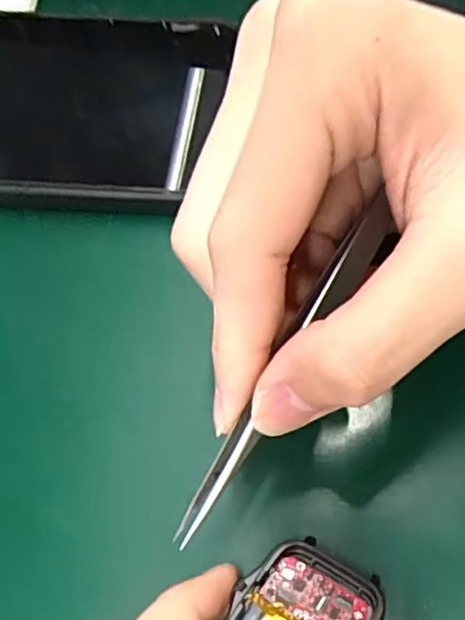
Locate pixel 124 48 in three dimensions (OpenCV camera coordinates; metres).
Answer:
(-0.037, -0.090, 0.269)

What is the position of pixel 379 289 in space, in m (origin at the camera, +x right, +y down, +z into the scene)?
(0.033, -0.003, 0.141)

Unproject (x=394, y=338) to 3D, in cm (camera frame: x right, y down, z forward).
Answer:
(3.6, 0.7, 13.8)

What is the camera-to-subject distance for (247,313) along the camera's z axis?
0.502 feet

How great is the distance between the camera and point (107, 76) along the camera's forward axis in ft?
0.87

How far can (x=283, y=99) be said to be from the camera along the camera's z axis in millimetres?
145

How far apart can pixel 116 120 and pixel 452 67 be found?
14.1 centimetres

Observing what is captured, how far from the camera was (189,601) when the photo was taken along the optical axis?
0.15 m

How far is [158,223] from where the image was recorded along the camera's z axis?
243 millimetres

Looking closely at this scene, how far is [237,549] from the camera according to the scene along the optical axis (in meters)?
0.19

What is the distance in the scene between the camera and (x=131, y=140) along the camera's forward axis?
252mm

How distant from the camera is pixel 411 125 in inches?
5.75

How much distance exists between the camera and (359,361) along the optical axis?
13.7 centimetres

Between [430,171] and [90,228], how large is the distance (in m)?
0.14
